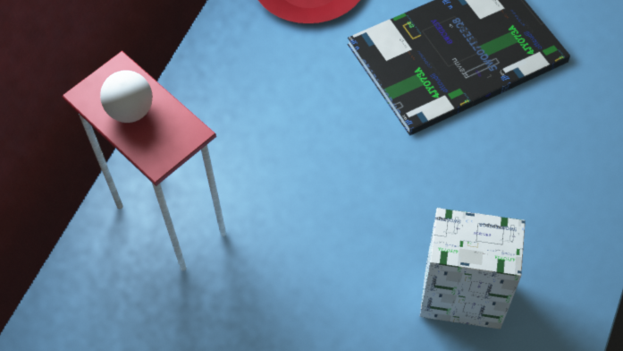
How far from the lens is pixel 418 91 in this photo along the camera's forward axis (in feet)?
4.247

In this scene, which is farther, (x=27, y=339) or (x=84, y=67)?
(x=84, y=67)

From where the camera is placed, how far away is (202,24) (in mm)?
1379

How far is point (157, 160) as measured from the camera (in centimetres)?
98.9

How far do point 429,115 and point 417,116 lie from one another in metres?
0.015

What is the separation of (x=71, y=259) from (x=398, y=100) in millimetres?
465

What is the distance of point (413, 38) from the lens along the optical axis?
1339 millimetres

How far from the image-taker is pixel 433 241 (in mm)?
1034

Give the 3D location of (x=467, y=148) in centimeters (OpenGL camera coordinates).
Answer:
(20.1, 3.5, -126.7)

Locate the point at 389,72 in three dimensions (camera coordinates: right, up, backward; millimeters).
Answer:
(104, 137, -1311)

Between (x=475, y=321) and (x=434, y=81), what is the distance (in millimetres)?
339

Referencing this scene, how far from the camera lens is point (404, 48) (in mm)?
1330

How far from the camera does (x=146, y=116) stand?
40.02 inches

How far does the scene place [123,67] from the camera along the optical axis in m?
1.049

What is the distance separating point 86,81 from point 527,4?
0.646 metres

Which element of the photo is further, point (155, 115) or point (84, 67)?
point (84, 67)
